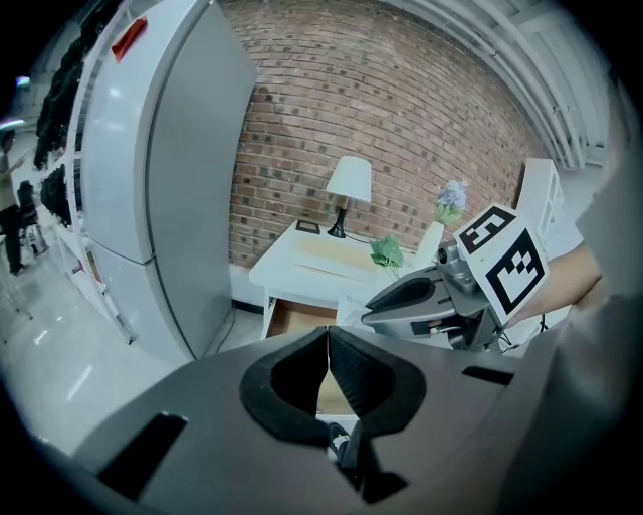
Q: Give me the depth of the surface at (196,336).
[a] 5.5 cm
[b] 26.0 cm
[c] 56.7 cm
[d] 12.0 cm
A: c
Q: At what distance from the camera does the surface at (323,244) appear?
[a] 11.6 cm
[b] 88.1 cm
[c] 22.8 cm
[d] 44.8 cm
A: d
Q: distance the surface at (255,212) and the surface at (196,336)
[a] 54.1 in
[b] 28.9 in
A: b
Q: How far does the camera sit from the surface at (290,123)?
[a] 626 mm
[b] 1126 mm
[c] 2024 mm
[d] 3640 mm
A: a
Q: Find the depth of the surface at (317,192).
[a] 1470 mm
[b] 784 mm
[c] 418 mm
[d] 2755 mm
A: b
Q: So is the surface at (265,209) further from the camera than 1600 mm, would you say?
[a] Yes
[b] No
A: b
